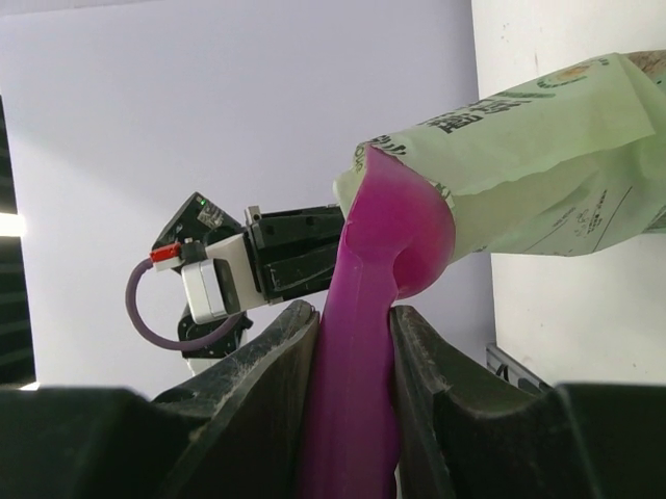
Q: What's the spatial distance between the magenta scoop at (381, 270) and the surface at (281, 168)? In cm, please. Roughly is fine. Format: JSON
A: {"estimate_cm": 78}
Q: For this image, determine the depth of the surface at (487, 28). In cm, please. Roughly is fine. Format: JSON
A: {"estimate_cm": 74}
Q: how much deeper in the frame is the surface at (623, 78) than the magenta scoop at (381, 270)
In cm, please. Roughly is fine. Format: JSON
A: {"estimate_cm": 8}
Q: Quick one: the surface at (279, 359) nearer the lens than the surface at (110, 368)? Format: JSON
A: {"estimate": true}
Q: how far away is the surface at (616, 321) from the camera in this shot
In cm, please. Roughly is fine. Format: JSON
A: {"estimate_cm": 42}
Q: From this vantage point, how far off is the surface at (281, 168)? In cm, please. Roughly is fine. Format: JSON
A: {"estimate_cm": 89}
Q: Compute the norm of the vector from the surface at (623, 78) to the surface at (110, 368). In cm, please. Roughly is fine. Format: JSON
A: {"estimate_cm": 97}
Q: From the camera, how far is the surface at (407, 420)? In cm, please. Roughly is fine. Format: JSON
A: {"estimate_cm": 9}
